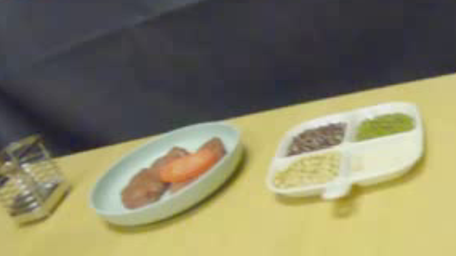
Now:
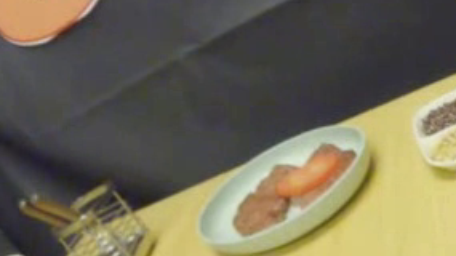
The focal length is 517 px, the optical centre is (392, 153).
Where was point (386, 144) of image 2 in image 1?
[259, 152]
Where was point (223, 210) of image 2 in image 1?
[118, 179]
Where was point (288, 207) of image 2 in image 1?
[164, 190]
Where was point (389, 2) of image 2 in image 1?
[321, 8]
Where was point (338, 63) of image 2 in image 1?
[264, 56]
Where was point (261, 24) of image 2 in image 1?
[204, 10]
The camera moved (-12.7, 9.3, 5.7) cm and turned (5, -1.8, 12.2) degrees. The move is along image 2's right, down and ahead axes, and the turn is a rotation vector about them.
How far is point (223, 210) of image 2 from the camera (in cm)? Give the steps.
Match in image 1: (118, 179)
Lens distortion: too large to triangulate
Depth: about 54.8 cm
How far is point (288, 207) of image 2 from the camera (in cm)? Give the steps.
Match in image 1: (164, 190)
Lens distortion: too large to triangulate
Depth: about 50.1 cm
